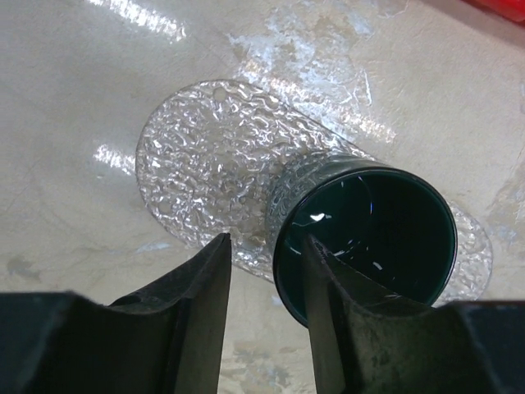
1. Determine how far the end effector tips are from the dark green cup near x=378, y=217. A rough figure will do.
about 3 inches
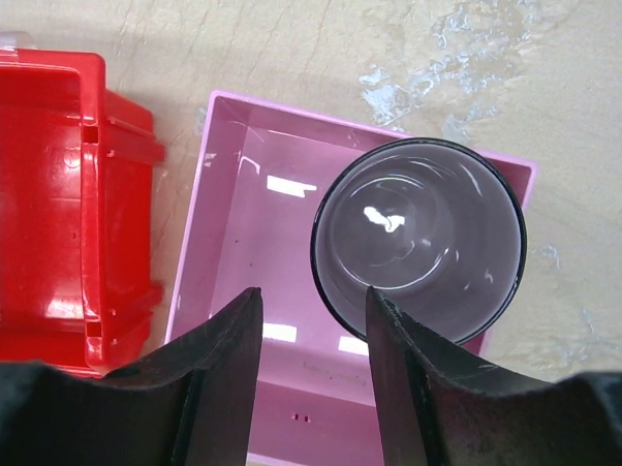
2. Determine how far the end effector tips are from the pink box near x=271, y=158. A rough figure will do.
about 5 inches
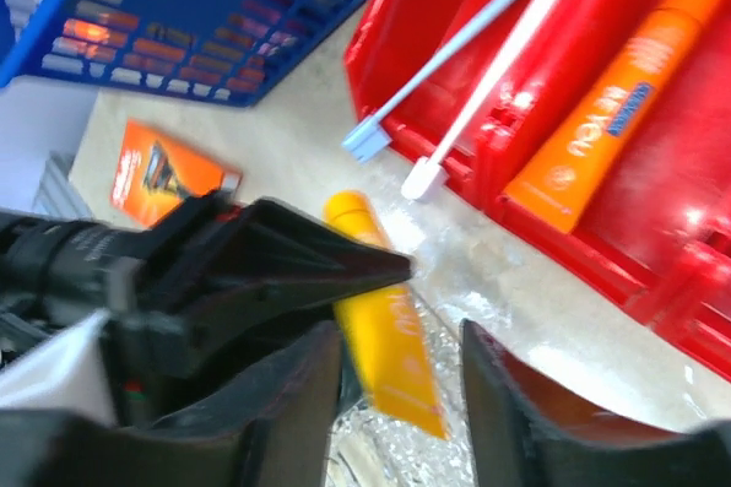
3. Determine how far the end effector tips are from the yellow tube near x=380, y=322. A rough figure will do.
about 2 inches
